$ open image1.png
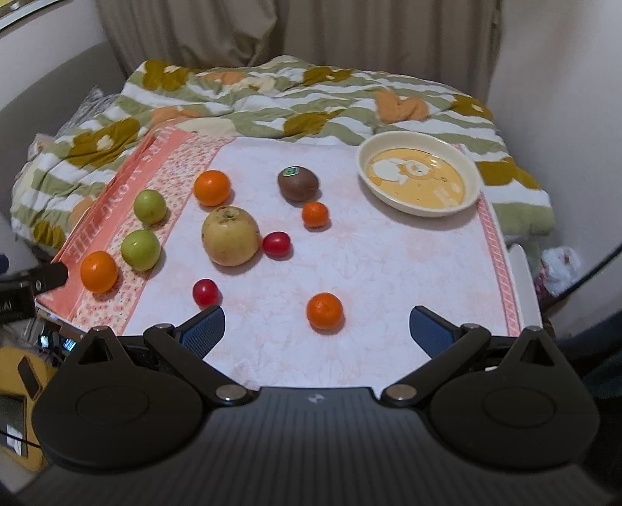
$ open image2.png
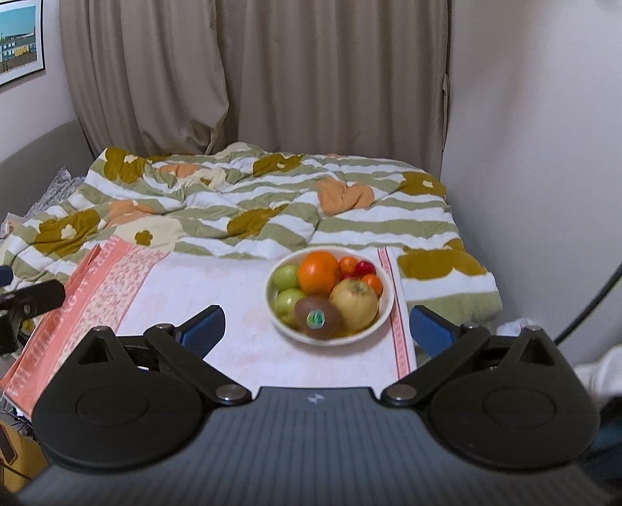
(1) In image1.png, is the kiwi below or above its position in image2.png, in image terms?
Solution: Above.
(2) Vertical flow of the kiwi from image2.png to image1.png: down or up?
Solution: Up.
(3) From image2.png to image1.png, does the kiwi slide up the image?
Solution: Yes.
